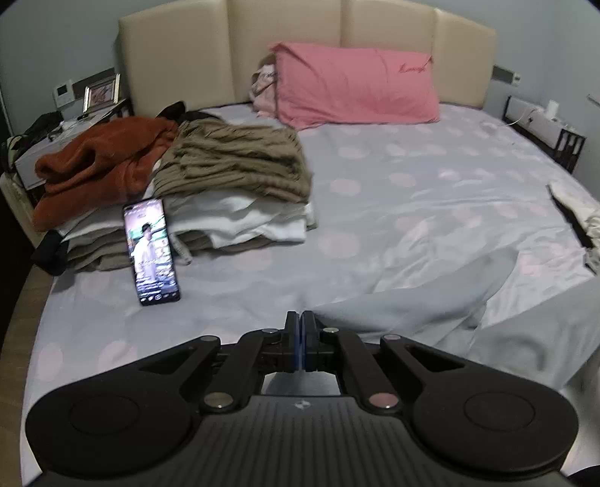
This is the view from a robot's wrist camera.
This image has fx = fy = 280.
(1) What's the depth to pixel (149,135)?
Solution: Maybe 16.7in.
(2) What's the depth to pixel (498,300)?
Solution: Maybe 14.8in.
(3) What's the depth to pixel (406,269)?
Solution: Maybe 17.4in.
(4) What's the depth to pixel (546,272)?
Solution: Maybe 15.9in.
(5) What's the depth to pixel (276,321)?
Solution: Maybe 14.8in.
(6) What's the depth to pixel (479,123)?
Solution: Maybe 40.8in.
